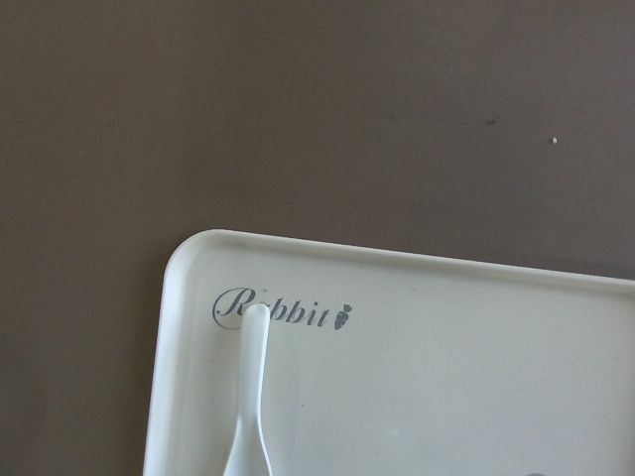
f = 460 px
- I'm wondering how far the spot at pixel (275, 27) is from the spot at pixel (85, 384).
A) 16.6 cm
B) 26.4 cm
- B
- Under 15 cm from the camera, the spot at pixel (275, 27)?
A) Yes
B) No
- B
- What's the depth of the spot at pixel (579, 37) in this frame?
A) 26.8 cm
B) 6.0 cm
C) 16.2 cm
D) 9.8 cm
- A
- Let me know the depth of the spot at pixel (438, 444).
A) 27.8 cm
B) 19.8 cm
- A
